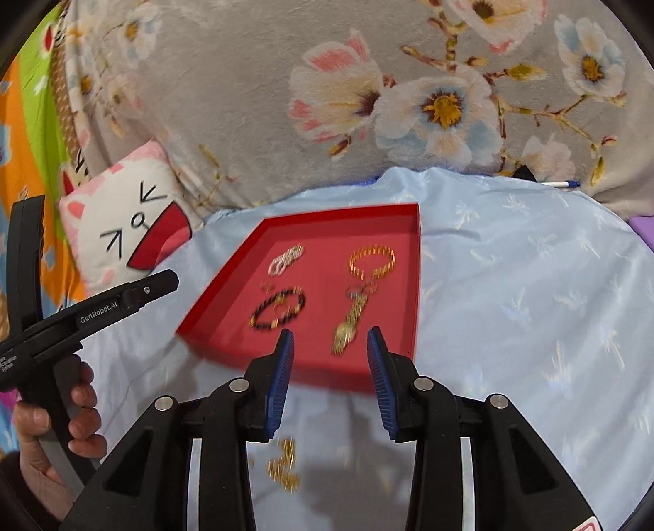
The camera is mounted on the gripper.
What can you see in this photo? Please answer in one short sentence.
A red tray of jewellery, some loose gold jewellery, a pale blue sheet, floral fabric, a cartoon-face pillow, a pen, black grippers and a hand.

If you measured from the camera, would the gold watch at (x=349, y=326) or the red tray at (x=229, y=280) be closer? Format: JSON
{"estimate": "gold watch"}

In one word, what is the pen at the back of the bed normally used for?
Writing

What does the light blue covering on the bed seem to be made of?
Woven fabric

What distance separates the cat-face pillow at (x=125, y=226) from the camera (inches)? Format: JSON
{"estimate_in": 17.3}

